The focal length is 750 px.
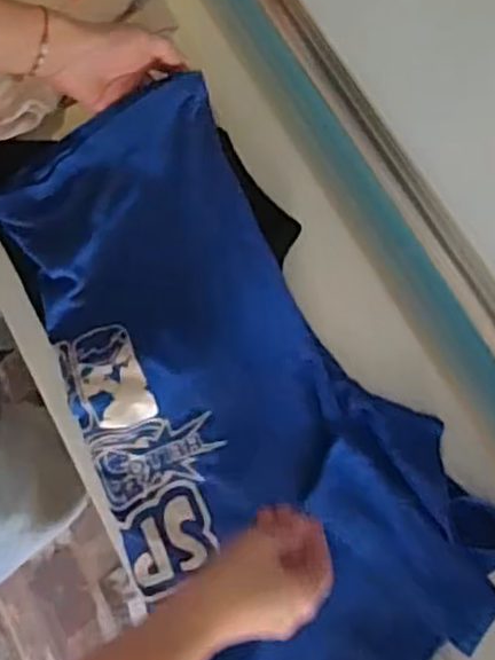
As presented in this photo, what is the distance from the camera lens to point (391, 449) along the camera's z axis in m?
0.691

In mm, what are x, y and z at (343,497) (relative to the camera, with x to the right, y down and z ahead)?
(78, 134, 686)

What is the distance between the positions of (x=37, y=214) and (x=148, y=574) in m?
0.326

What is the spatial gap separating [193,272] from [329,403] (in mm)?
165

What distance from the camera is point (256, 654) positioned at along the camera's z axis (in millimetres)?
679

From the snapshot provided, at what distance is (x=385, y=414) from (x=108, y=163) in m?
0.340

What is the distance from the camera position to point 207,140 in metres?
0.683

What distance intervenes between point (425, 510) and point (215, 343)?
218 mm

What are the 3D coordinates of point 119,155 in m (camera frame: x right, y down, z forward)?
(-0.123, -0.168, 0.697)

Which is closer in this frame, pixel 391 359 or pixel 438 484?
pixel 438 484

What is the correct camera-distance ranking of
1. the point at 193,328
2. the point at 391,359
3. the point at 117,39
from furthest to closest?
the point at 391,359
the point at 193,328
the point at 117,39

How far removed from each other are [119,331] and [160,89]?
226 mm

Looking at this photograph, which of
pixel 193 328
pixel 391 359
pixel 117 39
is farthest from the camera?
pixel 391 359

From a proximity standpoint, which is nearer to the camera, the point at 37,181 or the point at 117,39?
the point at 117,39

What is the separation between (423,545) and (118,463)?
26.2 cm

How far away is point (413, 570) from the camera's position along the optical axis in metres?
0.685

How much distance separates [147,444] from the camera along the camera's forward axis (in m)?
0.687

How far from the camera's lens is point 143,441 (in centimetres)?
68.7

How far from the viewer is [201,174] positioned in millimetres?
689

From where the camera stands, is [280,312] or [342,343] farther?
[342,343]

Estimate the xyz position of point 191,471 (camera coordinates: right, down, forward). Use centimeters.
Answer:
(-5.1, 11.7, 69.1)

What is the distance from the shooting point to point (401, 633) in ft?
2.238

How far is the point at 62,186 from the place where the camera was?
2.278 feet
